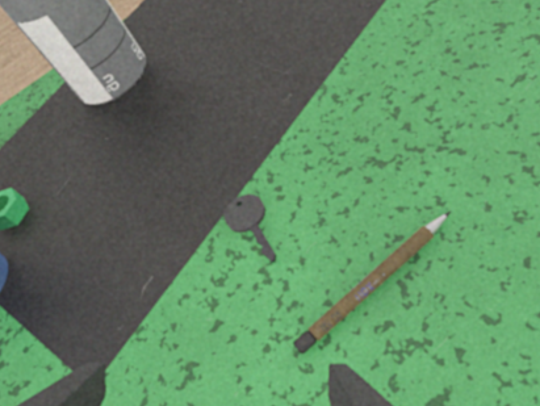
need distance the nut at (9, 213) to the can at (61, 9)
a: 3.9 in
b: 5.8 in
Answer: b
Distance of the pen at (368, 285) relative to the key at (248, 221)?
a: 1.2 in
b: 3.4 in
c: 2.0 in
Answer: b
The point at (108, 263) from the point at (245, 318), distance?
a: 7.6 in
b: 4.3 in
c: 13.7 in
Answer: b
